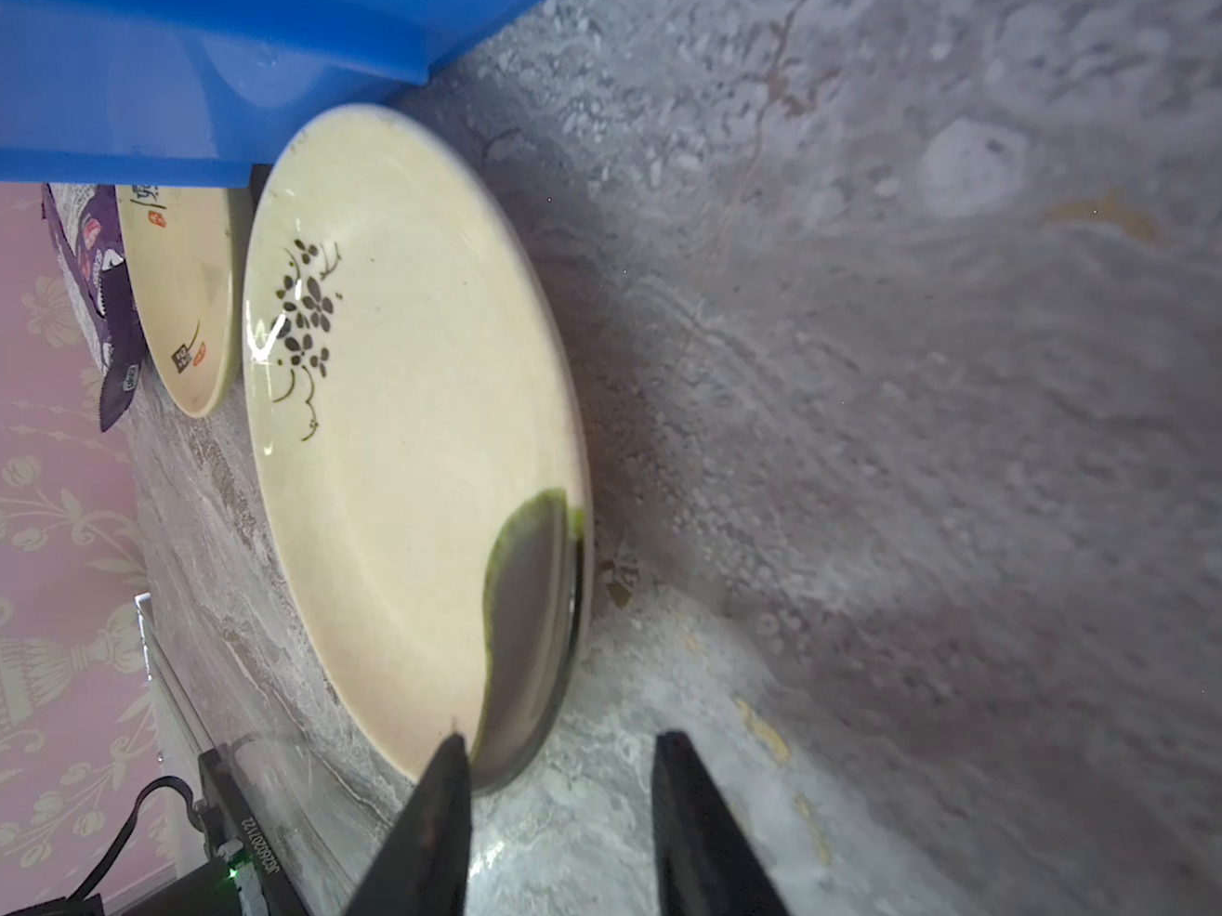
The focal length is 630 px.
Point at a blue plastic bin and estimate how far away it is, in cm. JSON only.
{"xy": [11, 75], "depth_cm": 10.2}
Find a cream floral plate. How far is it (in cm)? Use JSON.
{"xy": [408, 386], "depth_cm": 16.3}
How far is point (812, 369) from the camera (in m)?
0.088
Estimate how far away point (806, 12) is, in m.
0.082
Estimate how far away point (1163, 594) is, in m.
0.065
